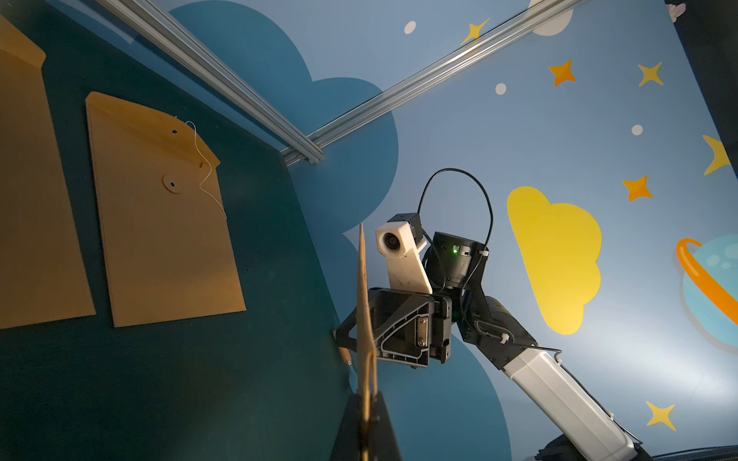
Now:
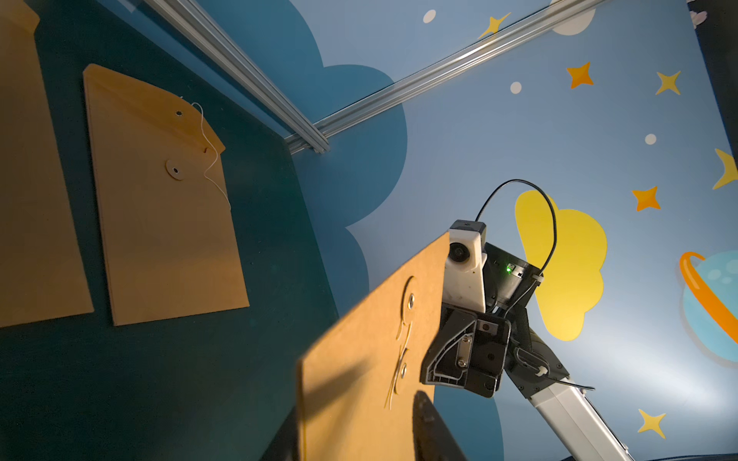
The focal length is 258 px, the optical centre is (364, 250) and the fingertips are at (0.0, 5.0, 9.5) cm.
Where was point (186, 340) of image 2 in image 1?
[184, 341]
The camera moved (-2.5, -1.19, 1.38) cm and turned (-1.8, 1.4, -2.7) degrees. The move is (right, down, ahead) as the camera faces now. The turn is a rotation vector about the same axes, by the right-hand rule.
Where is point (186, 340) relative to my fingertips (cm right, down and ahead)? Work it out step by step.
Match in image 1: (184, 341)
Lens distortion: small
Corrected for the turn = (184, 341) rotated by (1.8, -1.4, 2.7) degrees = (172, 325)
Shift in y = 325 - 340 = -15 px
Pixels from centre = 325 - 250 = 75 px
Depth = (focal length * move down - pixels from centre * move ahead) / shift = (258 * (-1.19) - 75 * 1.38) / (-15) = (-307.02 - 103.5) / (-15) = -410.52 / (-15) = 27.4 cm
Right of the camera ~ -18.8 cm
Down from the camera ~ 8.8 cm
From the fingertips = (right, down, depth) - fingertips = (-18.8, 8.8, 27.4) - (0.0, 5.0, 9.5) = (-18.8, 3.8, 17.9) cm
Between the fingers? no
